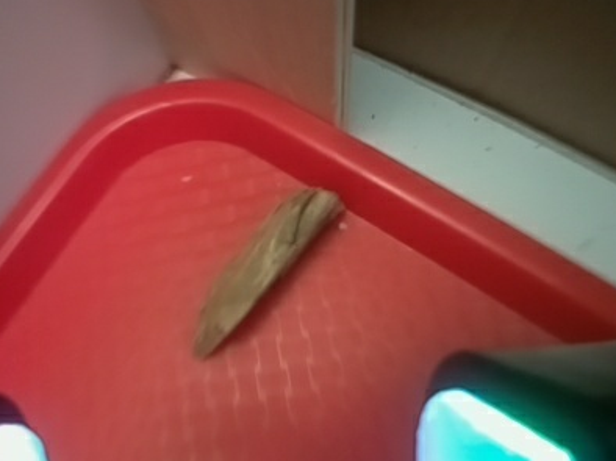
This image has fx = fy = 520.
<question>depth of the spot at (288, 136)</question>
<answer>0.170 m.</answer>
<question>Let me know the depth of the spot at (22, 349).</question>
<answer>0.160 m.</answer>
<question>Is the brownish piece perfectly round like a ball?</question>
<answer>No, it is long and narrow with tapered ends.</answer>
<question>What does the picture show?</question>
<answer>A long brownish piece that looks like wood or bark lies in a red tray, with parts of a gripper at the bottom edge.</answer>
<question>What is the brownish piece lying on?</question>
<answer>A red textured tray</answer>
